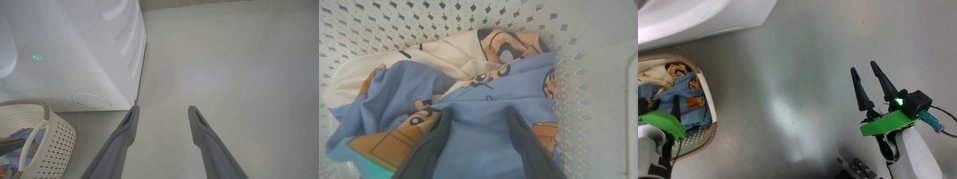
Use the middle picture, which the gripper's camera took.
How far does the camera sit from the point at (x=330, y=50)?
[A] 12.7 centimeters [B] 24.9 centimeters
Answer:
[A] 12.7 centimeters
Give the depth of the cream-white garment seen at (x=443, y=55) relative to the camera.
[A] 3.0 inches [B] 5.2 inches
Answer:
[B] 5.2 inches
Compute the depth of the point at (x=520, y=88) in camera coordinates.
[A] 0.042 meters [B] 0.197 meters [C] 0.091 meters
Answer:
[C] 0.091 meters
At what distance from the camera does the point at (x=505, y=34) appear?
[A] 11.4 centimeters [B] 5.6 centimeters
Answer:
[A] 11.4 centimeters
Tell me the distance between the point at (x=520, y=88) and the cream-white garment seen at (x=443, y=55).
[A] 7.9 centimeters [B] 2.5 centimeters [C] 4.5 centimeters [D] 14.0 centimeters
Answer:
[A] 7.9 centimeters
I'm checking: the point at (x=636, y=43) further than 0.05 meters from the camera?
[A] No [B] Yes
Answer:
[B] Yes
